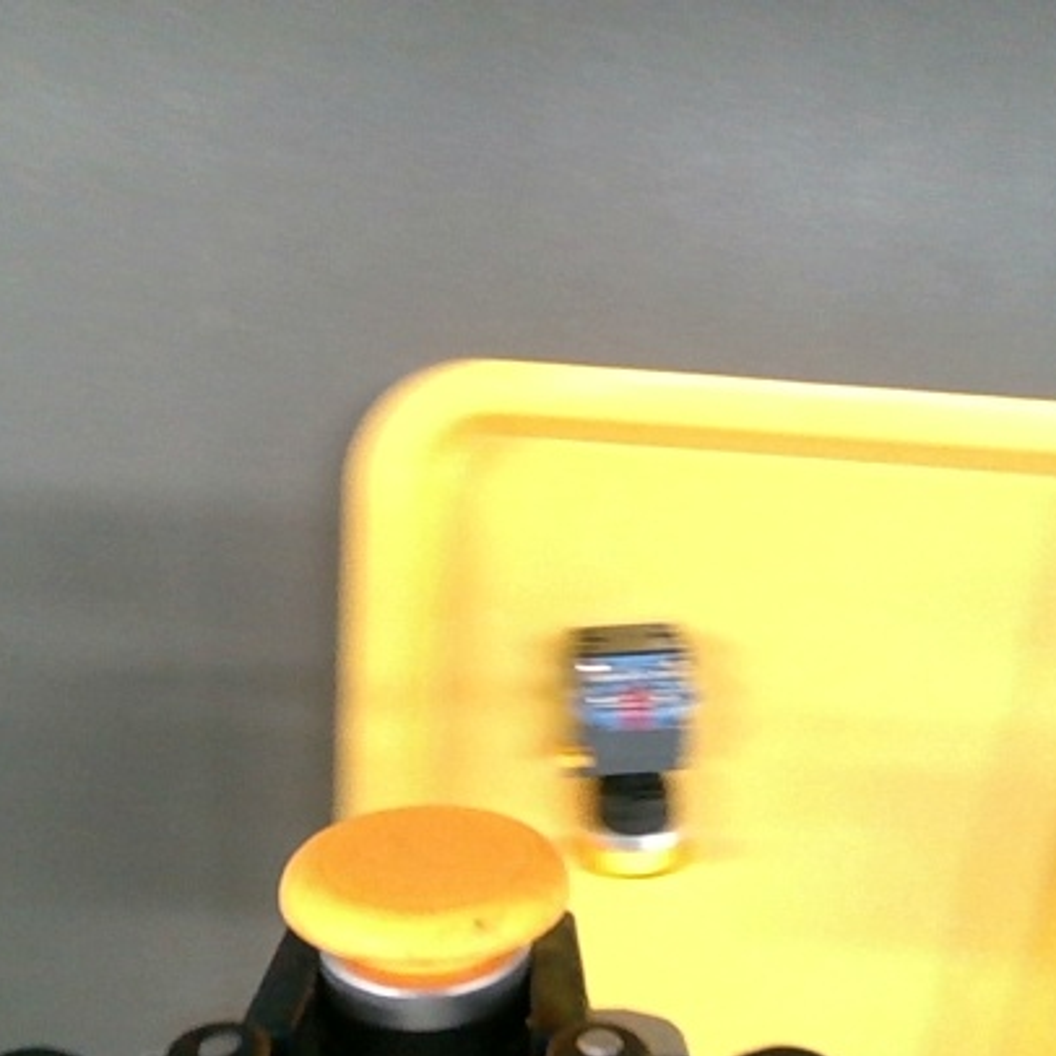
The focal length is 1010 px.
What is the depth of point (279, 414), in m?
0.31
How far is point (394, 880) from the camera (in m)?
0.13
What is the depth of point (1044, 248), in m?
0.29
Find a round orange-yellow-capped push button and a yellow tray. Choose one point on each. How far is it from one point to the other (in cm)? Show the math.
Round orange-yellow-capped push button: at (422, 896), depth: about 13.0 cm
Yellow tray: at (971, 617), depth: about 32.3 cm
Difference across the image: about 17.0 cm
Depth difference = 32.3 - 13.0 = 19.3 cm
Distance = sqrt(difference across the image^2 + depth difference^2) = sqrt(17.0^2 + 19.3^2) = 25.7 cm
